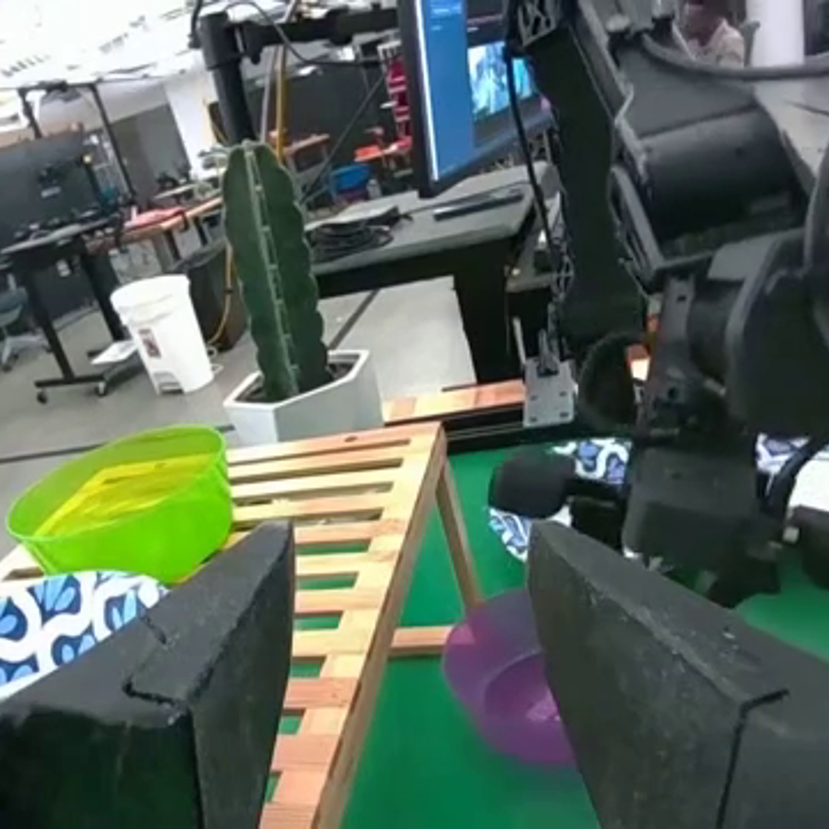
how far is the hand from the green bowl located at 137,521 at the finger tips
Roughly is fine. approx. 25 centimeters
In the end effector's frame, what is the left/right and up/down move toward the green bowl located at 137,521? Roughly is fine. 11 centimeters left, 10 centimeters down
